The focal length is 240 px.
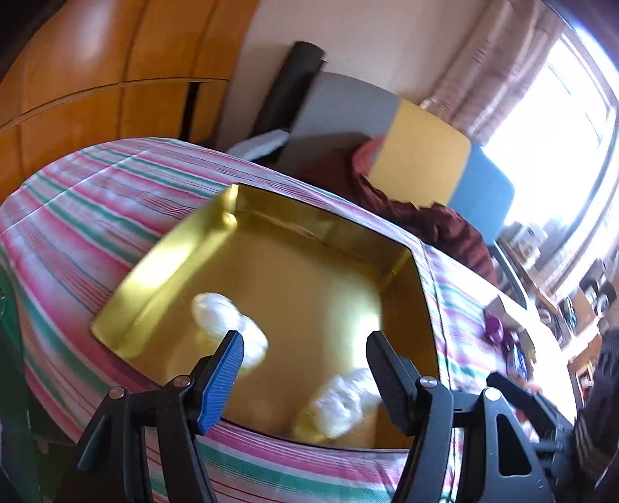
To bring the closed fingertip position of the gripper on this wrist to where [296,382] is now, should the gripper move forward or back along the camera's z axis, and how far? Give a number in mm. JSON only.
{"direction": "forward", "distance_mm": 59}

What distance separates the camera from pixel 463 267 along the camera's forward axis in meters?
0.493

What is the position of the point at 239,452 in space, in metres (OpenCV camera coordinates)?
(-0.046, 0.130, 0.127)

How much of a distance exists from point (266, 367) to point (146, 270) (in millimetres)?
133

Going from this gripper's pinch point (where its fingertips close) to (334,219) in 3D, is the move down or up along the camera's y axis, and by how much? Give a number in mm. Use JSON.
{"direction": "up", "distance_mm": 103}

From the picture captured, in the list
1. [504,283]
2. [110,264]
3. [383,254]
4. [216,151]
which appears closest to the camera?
[110,264]

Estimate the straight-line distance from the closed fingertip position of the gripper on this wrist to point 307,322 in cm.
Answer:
11.1

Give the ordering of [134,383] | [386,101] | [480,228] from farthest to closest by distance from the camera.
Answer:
[480,228] > [386,101] > [134,383]

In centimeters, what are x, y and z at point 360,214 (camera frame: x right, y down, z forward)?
(11.3, -11.1, 46.1)

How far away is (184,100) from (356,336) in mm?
1101

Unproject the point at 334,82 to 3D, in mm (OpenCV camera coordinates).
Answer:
(129, -785, 767)

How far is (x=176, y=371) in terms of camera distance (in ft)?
0.522

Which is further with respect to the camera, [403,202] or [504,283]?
[504,283]

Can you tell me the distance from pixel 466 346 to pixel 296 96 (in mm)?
1078

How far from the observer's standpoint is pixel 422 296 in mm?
247

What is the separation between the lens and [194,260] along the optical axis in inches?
9.72

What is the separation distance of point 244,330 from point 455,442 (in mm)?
259

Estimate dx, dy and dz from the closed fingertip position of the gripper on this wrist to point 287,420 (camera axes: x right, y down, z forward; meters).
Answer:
(-0.013, 0.086, 0.032)

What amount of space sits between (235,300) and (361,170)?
694 millimetres

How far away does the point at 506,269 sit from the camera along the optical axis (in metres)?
0.800

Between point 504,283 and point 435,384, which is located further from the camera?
point 504,283

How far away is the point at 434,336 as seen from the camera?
0.201 metres

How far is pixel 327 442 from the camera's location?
0.157 meters

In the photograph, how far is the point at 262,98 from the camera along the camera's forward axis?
3.305ft

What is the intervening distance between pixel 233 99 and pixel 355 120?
72.5 centimetres

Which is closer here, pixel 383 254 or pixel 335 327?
pixel 335 327

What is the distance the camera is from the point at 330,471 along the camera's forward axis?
13.4 centimetres
